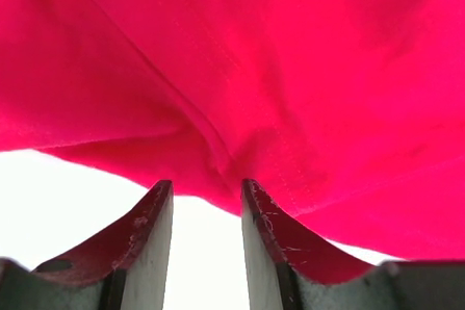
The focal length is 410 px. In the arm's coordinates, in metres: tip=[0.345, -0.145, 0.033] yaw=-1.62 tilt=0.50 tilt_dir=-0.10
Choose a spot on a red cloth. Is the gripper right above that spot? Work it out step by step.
Red cloth: pixel (330, 46)
Going straight down, the gripper lands at: (205, 174)
Gap right in the picture ≈ 0.044 m
Gap up in the picture ≈ 0.050 m
Picture right, in the arm's axes = (cos(yaw), sin(yaw)) = (cos(-1.62), sin(-1.62)) = (-0.049, -0.999)
Picture up, in the arm's axes = (-sin(yaw), cos(yaw)) = (0.999, -0.049)
Move = gap right × picture right + gap up × picture up = 0.044 × (-0.049, -0.999) + 0.050 × (0.999, -0.049) = (0.048, -0.046) m
Target = tip + move = (0.345, -0.145) + (0.048, -0.046) = (0.393, -0.191) m
Length of the move = √(0.048² + (-0.046)²) = 0.066 m
Lined up (within 0.02 m)? 0.066 ≥ 0.02, so no
